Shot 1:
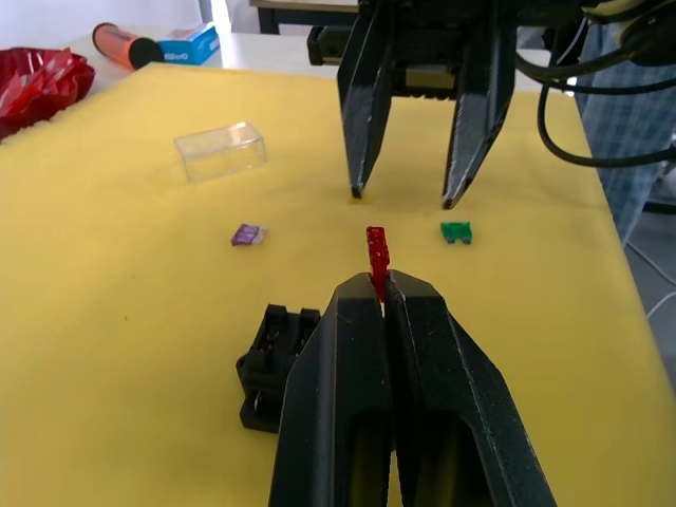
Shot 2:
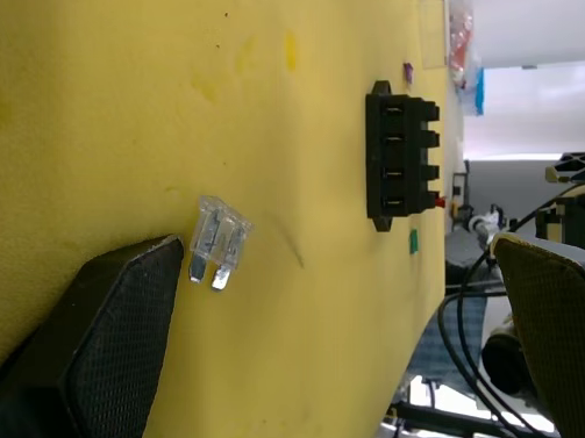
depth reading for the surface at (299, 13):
14.8 centimeters
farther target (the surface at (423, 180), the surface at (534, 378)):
the surface at (423, 180)
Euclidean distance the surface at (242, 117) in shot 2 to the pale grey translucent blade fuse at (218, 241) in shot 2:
3.3 centimeters
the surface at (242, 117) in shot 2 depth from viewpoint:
11.7 centimeters
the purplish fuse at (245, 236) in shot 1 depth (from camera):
26.2 centimeters
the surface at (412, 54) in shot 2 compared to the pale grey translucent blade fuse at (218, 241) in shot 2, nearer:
the pale grey translucent blade fuse at (218, 241) in shot 2
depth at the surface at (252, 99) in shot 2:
12.1 centimeters
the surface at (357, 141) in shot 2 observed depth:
21.8 centimeters
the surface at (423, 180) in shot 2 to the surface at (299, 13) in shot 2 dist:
12.5 centimeters
